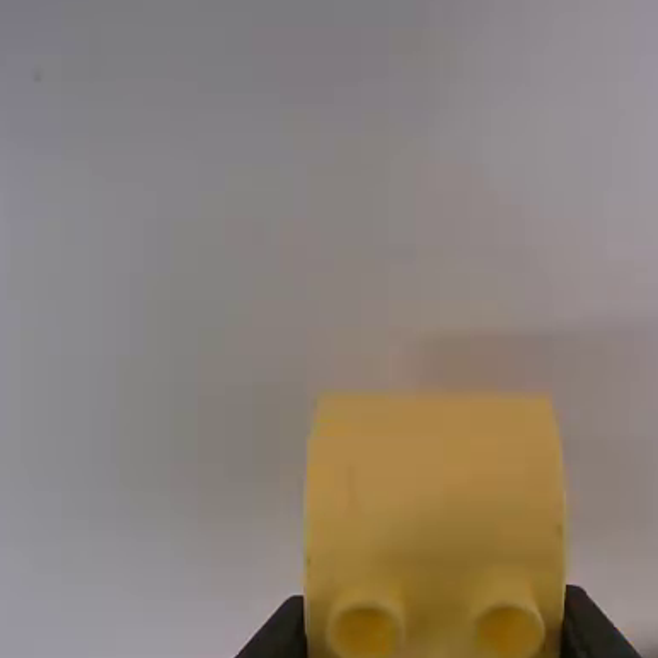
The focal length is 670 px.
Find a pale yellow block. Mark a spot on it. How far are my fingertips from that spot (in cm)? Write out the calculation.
Where the fingertips would meet: at (434, 629), depth ≈ 9.5 cm
Pale yellow block: at (433, 491), depth ≈ 8.0 cm
Ahead = object depth - fingertip depth = 8.0 - 9.5 = -1.5 cm
Right of the fingertips ≈ 0.0 cm
Down from the fingertips ≈ -2.2 cm
Total distance = √(ahead² + right² + down²) = √((-1.5)² + 0.0² + (-2.2)²) = 2.7 cm
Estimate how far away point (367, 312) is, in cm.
10.7
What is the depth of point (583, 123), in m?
0.098
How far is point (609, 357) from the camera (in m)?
0.116
